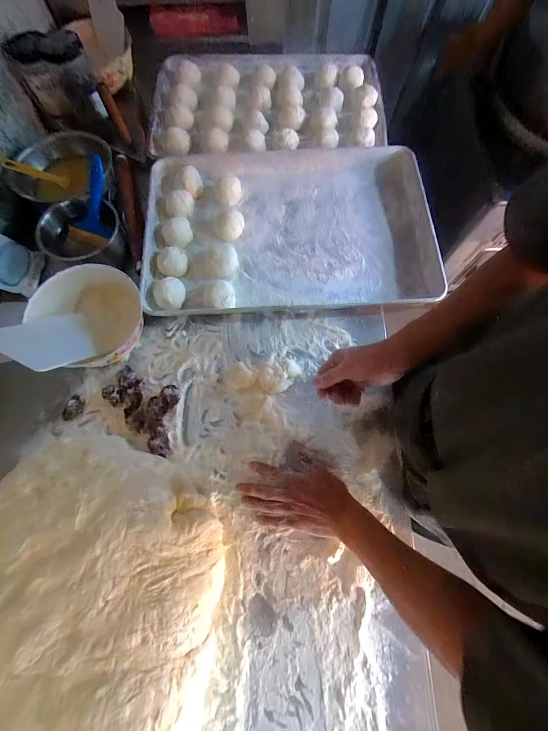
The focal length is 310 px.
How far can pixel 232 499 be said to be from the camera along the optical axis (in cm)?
51.8

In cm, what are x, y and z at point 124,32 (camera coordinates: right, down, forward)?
(-41.7, -92.8, 85.1)

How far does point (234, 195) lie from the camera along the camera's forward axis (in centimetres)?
69.0

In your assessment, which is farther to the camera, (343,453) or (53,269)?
(53,269)

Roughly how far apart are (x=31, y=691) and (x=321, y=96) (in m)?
1.244

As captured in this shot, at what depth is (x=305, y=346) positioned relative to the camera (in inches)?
23.64

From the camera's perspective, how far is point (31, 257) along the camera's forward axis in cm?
64.7

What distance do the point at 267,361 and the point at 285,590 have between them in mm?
376

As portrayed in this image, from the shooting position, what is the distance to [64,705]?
1.252 feet

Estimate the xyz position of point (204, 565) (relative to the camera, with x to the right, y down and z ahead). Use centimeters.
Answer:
(-10.3, 29.5, 45.1)

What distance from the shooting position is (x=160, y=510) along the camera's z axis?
1.522 ft

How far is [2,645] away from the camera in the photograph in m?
0.408

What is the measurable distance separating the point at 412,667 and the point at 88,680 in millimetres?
443

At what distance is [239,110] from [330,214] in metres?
0.418

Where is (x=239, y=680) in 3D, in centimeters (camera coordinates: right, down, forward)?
(-5.0, 45.3, 44.0)

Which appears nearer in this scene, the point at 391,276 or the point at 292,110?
the point at 391,276

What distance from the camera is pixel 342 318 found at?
2.022 feet

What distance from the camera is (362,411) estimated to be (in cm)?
55.8

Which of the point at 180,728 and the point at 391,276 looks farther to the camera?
the point at 391,276

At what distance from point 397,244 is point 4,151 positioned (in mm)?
866

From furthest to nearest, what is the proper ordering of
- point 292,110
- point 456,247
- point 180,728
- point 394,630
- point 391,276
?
point 456,247, point 292,110, point 391,276, point 394,630, point 180,728

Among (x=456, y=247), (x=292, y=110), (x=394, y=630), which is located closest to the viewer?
(x=394, y=630)

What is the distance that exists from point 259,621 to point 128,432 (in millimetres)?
371
